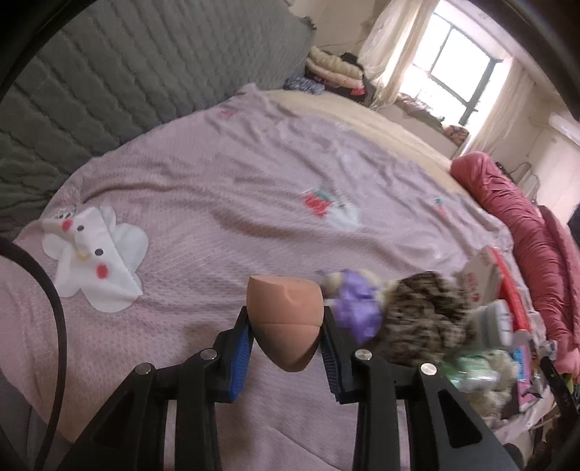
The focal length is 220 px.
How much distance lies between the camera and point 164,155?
9.59 inches

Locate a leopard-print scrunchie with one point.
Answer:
(422,319)

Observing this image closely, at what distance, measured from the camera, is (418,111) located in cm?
205.6

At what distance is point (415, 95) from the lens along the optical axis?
2.348 metres

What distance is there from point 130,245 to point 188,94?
441 millimetres

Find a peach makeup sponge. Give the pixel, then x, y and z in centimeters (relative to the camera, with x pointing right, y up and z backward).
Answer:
(284, 321), at (-0.1, -3.1, -9.8)

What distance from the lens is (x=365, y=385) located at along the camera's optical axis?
60 mm

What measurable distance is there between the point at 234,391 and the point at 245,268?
0.437 feet

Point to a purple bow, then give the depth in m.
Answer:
(353, 303), 0.162 m

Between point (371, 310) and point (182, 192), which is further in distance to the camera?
point (182, 192)

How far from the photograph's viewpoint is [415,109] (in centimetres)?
204.6

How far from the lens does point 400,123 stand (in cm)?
223.8

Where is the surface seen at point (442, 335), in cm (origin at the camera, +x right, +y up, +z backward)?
(11.6, -6.2, -12.8)

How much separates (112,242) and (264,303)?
0.489 ft

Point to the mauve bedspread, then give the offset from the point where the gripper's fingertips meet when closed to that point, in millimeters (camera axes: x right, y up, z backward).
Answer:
(224, 188), offset (-75, 112, -123)

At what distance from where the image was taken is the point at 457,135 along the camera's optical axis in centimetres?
200.5

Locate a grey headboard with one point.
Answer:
(108, 80)

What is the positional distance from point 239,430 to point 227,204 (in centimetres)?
20.7

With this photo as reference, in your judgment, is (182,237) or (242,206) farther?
(242,206)

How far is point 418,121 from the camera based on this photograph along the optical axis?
7.030 ft

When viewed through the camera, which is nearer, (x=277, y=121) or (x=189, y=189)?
(x=189, y=189)

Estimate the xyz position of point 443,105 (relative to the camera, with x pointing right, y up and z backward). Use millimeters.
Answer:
(2513, 2365, -2303)
